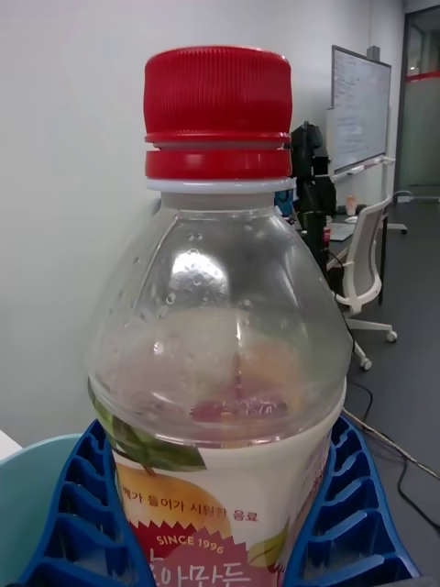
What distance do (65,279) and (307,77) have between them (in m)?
2.704

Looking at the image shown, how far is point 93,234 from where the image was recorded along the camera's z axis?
1.584 meters

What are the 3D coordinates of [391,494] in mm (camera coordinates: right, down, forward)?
(668, 755, 1352)

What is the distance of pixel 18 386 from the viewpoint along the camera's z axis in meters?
1.431

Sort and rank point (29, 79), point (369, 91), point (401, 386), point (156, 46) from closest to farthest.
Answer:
point (29, 79) < point (156, 46) < point (401, 386) < point (369, 91)

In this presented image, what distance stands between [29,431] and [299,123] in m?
2.921

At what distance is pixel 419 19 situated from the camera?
523.8cm

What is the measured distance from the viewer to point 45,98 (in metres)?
1.340

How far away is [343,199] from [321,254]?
294.2cm

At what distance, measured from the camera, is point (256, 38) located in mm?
2346

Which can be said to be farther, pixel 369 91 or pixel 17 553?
pixel 369 91

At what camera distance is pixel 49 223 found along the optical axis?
1.420 m

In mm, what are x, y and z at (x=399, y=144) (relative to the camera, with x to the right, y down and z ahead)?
(3051, -2537, 5942)

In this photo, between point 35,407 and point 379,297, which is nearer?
point 35,407

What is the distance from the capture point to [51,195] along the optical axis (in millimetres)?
1414

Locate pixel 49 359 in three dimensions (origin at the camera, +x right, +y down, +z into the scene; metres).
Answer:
(-0.704, 0.269, 1.518)

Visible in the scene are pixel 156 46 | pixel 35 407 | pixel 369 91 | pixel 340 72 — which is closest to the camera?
pixel 35 407

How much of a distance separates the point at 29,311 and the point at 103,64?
1.077 meters

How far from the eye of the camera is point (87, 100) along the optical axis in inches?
58.05

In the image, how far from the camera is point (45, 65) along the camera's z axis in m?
1.324

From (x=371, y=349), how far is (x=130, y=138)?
183.2 centimetres

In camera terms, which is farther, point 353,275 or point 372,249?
point 372,249

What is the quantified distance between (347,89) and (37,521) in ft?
11.454
